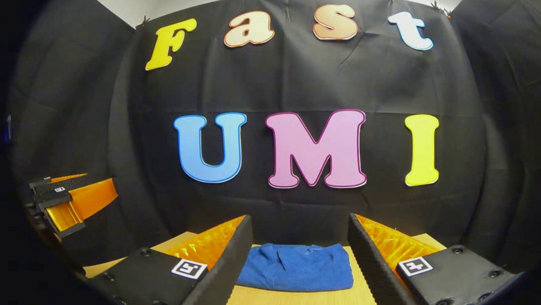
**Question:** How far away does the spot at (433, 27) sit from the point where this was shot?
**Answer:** 54.2 centimeters

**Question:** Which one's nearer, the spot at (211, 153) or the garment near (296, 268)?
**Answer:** the garment near (296, 268)

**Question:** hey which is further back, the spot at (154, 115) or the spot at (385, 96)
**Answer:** the spot at (154, 115)

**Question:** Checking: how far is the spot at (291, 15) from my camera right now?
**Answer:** 68.0 centimeters

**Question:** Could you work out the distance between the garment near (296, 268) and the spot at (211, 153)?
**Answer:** 57.4 centimeters

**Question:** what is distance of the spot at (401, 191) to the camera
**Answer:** 62.0 centimeters

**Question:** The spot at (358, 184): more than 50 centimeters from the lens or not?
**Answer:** yes

